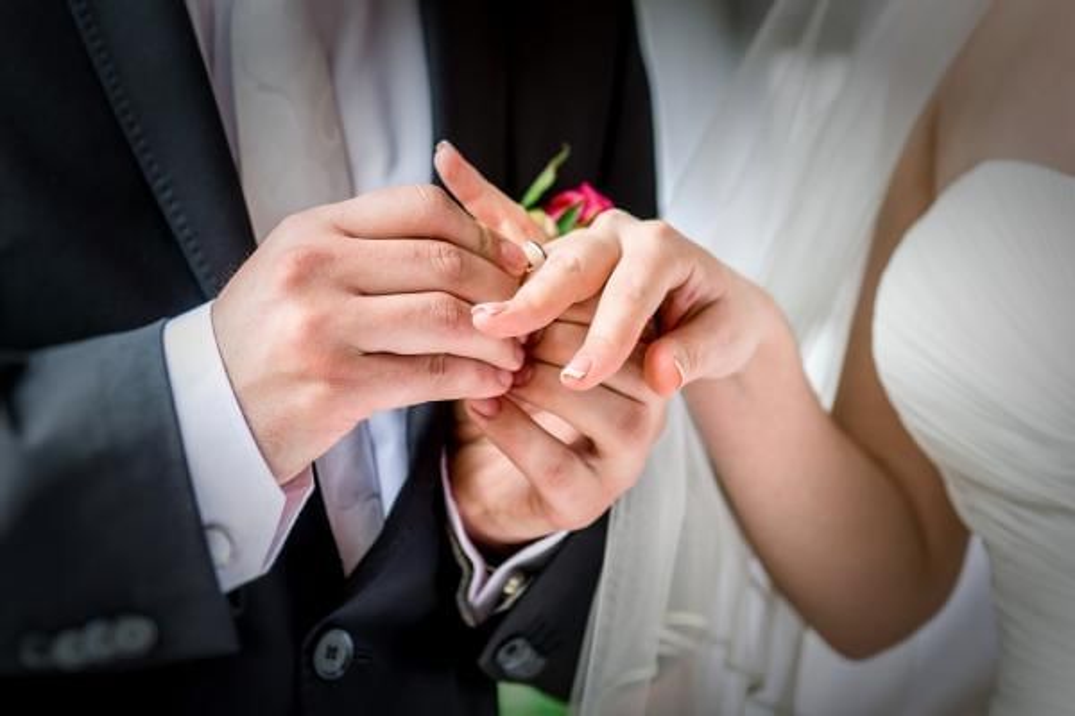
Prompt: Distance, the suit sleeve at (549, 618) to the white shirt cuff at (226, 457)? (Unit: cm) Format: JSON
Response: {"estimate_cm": 23.2}

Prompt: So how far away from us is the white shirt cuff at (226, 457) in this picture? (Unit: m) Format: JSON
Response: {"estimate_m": 0.653}

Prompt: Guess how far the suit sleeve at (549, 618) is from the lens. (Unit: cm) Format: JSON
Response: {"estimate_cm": 80.5}

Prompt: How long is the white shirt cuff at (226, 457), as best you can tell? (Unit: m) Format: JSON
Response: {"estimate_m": 0.120}

